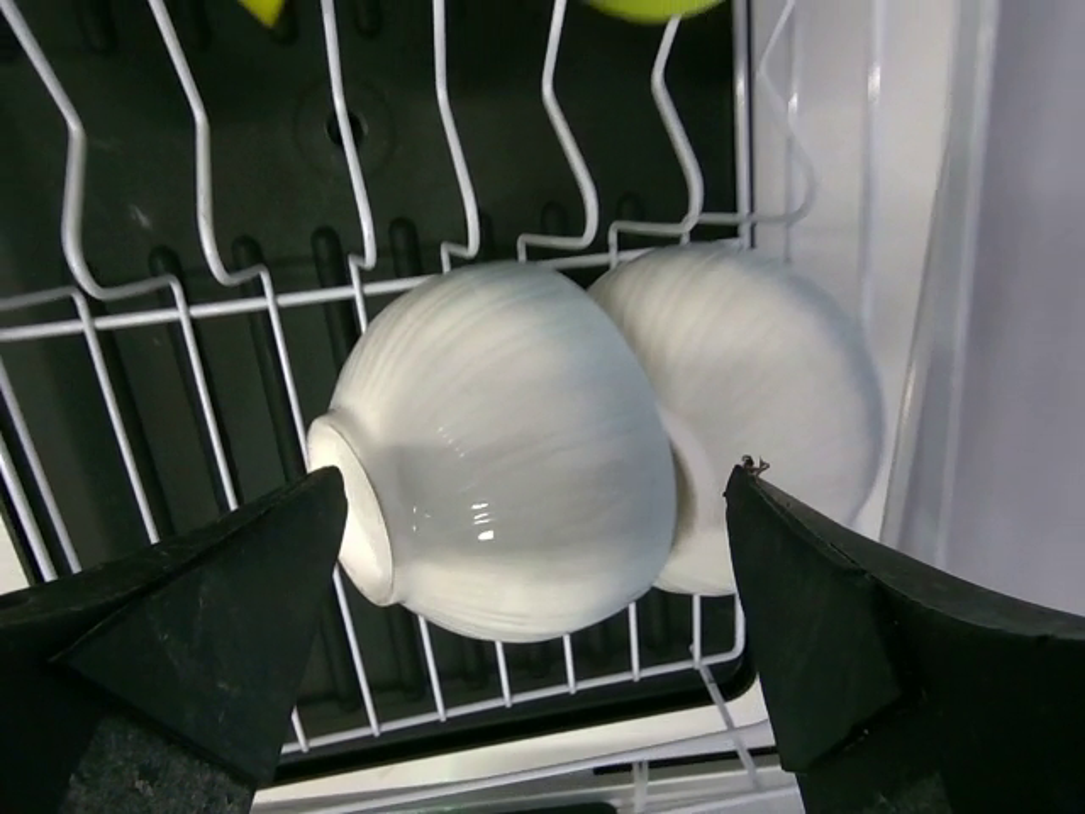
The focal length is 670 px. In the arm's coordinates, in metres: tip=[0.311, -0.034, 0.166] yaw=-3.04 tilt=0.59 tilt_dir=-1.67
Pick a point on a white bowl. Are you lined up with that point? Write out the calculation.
White bowl: at (492, 431)
Going straight down, the gripper lands at: (528, 467)
Error right in the picture ≈ -0.008 m
Error up in the picture ≈ 0.008 m
Picture right, in the arm's axes = (cos(yaw), sin(yaw)) = (cos(-3.04), sin(-3.04)) = (-0.995, -0.101)
Picture up, in the arm's axes = (-sin(yaw), cos(yaw)) = (0.101, -0.995)
Move = error right × picture right + error up × picture up = -0.008 × (-0.995, -0.101) + 0.008 × (0.101, -0.995) = (0.009, -0.007) m
Target = tip + move = (0.311, -0.034) + (0.009, -0.007) = (0.320, -0.041) m
Length of the move = √(0.009² + (-0.007)²) = 0.011 m
Lined up (within 0.02 m)? 0.011 < 0.02, so yes
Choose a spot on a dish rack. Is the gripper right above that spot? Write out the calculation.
Dish rack: at (163, 389)
Going straight down, the gripper lands at: (528, 467)
Error right in the picture ≈ -0.133 m
Error up in the picture ≈ -0.008 m (as if seen from straight overhead; perspective puts the point's pixel above the landing spot)
Picture right, in the arm's axes = (cos(yaw), sin(yaw)) = (cos(-3.04), sin(-3.04)) = (-0.995, -0.101)
Picture up, in the arm's axes = (-sin(yaw), cos(yaw)) = (0.101, -0.995)
Move = error right × picture right + error up × picture up = -0.133 × (-0.995, -0.101) + (-0.008) × (0.101, -0.995) = (0.132, 0.021) m
Target = tip + move = (0.311, -0.034) + (0.132, 0.021) = (0.443, -0.013) m
Length of the move = √(0.132² + 0.021²) = 0.134 m
Lined up (within 0.02 m)? 0.134 ≥ 0.02, so no
